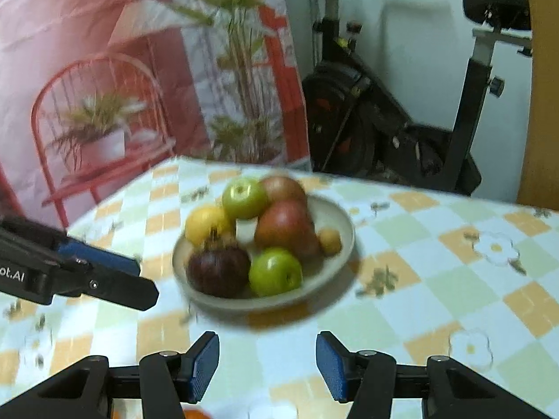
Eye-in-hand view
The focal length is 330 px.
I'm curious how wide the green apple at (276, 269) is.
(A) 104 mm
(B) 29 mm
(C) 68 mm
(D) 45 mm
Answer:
(D)
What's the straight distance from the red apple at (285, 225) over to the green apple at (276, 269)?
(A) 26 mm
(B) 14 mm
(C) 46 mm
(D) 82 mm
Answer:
(C)
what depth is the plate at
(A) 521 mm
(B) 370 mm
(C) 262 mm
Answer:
(B)
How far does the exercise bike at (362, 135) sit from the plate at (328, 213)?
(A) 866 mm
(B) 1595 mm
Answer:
(A)
